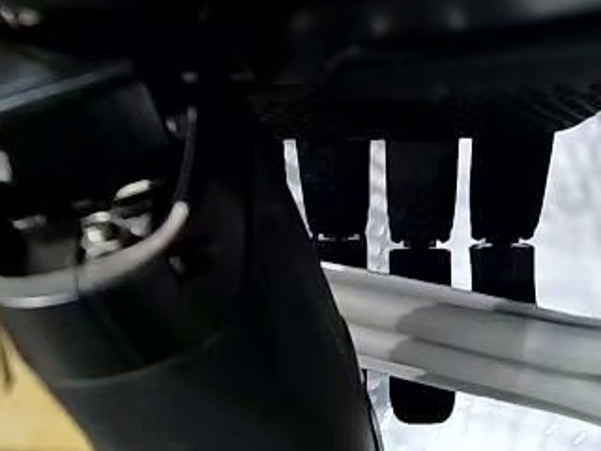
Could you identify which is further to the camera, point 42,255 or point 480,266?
point 480,266

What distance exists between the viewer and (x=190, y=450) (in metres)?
0.060

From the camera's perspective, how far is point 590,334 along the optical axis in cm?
10.3

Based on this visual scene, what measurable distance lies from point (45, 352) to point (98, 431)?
1.2 centimetres

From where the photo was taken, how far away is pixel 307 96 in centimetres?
6.9

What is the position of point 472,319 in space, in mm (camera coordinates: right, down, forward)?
(36, 19, 112)

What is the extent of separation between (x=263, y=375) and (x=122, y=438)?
16 mm

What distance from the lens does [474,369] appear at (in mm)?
111

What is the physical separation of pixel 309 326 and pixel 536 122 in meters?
0.050

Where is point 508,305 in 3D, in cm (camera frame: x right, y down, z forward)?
(4.3, 1.6, 11.1)

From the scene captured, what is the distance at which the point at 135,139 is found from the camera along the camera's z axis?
57mm

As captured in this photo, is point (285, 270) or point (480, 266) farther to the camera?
point (480, 266)

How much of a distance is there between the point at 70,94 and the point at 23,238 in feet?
0.045

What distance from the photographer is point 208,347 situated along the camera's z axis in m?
0.054

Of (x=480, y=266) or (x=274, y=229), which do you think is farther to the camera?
(x=480, y=266)

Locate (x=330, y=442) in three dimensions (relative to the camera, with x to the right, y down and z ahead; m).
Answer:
(0.004, 0.027, 0.067)

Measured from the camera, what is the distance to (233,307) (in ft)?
0.179

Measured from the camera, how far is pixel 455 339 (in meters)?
0.113

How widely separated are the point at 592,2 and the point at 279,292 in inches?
1.60

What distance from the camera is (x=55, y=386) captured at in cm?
5.7
